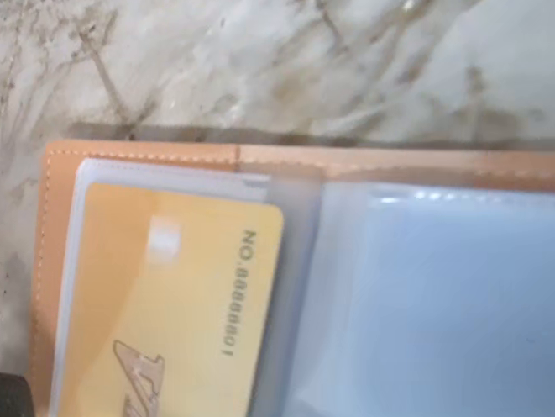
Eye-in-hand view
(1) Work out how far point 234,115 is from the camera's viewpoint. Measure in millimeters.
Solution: ~137 millimetres
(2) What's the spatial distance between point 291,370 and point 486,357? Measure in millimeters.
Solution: ~35 millimetres
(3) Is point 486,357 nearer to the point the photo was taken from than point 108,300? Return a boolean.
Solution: True
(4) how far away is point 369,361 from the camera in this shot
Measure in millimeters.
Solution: ~116 millimetres
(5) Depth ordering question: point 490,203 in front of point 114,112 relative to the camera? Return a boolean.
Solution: True
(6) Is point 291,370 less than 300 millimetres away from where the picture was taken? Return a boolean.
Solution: True
